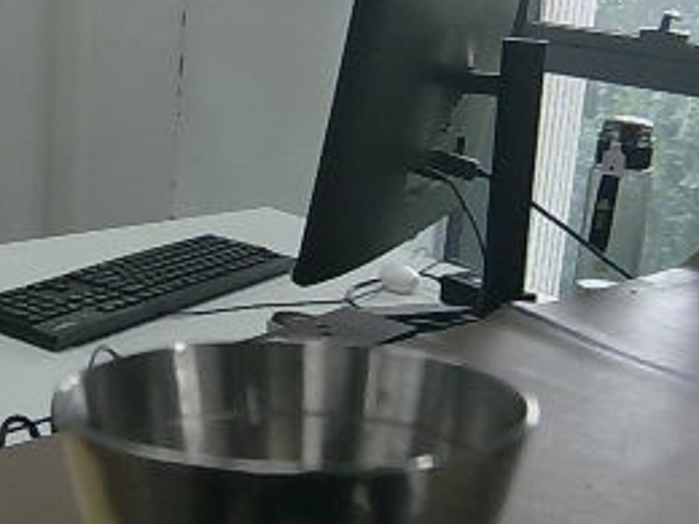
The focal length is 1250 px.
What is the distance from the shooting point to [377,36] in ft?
3.242

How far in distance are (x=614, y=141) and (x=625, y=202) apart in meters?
0.071

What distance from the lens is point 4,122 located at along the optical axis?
2636mm

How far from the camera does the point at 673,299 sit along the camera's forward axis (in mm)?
1250

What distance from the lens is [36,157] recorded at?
2.690m

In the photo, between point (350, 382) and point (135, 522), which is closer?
point (135, 522)

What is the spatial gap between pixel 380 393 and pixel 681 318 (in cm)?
105.8

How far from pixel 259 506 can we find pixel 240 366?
52 millimetres

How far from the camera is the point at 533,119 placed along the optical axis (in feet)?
4.000

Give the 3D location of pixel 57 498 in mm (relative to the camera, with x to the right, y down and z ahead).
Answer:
(-163, 133, 692)

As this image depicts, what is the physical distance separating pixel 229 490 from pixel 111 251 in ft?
4.819

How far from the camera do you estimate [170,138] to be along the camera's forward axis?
2473mm

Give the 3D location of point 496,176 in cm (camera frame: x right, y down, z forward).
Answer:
(14.0, -8.4, 123.1)

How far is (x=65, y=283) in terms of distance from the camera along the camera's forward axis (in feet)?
4.446

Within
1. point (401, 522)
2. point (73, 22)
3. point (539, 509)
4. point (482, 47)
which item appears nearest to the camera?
point (401, 522)

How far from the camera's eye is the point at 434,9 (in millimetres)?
1102

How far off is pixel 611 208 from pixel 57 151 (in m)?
1.538

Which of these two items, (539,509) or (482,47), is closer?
(539,509)

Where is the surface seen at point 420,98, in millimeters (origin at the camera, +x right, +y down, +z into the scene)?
(63, -148, 1135)

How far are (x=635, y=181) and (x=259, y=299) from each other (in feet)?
1.440

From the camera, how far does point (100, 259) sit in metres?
1.520

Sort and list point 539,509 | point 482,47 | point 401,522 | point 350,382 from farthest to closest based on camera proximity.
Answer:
1. point 482,47
2. point 539,509
3. point 350,382
4. point 401,522

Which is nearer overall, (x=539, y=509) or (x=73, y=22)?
(x=539, y=509)
